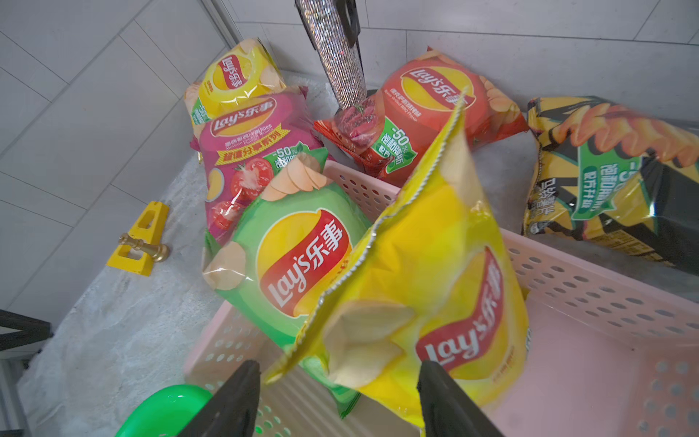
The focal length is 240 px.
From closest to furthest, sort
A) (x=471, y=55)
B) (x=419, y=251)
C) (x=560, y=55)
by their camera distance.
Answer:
(x=419, y=251) < (x=560, y=55) < (x=471, y=55)

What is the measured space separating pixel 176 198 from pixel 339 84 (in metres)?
0.387

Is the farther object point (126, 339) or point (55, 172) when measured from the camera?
point (55, 172)

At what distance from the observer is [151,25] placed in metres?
0.440

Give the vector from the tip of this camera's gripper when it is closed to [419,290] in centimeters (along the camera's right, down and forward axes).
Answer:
(3.7, -2.5, 1.8)

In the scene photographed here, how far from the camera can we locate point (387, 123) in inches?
9.97

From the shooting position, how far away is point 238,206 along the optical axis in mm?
283

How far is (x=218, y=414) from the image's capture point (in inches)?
2.44

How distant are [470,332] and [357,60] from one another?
0.861ft

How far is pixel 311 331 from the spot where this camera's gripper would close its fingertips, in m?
0.018

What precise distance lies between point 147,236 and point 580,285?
58.1 cm

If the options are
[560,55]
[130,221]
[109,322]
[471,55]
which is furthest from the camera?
[130,221]

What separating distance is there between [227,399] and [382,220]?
0.081 meters

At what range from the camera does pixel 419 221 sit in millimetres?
111

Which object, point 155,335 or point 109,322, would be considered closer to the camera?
point 155,335

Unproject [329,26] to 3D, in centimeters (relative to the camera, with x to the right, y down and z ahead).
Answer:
(-0.9, -16.9, 21.5)

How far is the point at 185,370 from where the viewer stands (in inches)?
9.42

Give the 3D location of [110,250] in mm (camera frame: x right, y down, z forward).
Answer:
(-485, 36, 517)

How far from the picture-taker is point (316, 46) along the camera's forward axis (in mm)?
241

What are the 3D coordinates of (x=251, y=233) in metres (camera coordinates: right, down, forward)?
(-0.067, 0.002, 0.185)

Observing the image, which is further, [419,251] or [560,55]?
[560,55]

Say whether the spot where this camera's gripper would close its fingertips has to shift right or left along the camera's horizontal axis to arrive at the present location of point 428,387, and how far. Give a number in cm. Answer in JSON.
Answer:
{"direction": "right", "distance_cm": 3.1}

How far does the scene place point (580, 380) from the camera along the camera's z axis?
20.8 centimetres

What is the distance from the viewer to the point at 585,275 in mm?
173

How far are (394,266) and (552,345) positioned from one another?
22.0 centimetres

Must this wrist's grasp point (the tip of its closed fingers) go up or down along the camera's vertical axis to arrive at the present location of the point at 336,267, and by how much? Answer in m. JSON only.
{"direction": "up", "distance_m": 0.024}

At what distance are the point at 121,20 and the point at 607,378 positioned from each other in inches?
30.23
